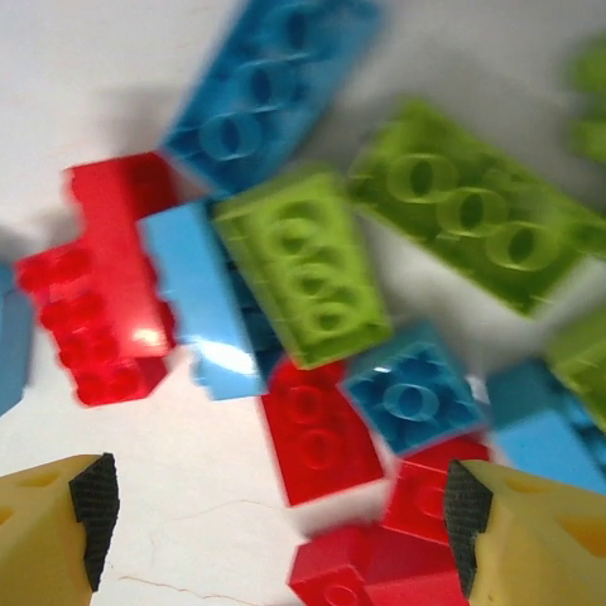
A bar sliding in from the right side of the image would reach which one last, the green brick at (289, 232) or the light blue brick at (407, 385)?
Answer:
The green brick.
Viewing this photo on a small screen that starts at the top and scrolls down, which of the light blue brick at (407, 385) or the green brick at (289, 232) comes into view last?
Answer:
The light blue brick.
Nudge the green brick at (289, 232) a little rightward in the picture: are the light blue brick at (407, 385) and the green brick at (289, 232) then further apart or closer together?
Answer:
Closer together.
Which of the green brick at (289, 232) or the light blue brick at (407, 385) has the larger y coordinate if y increases downward in the image?
Answer:
The light blue brick.
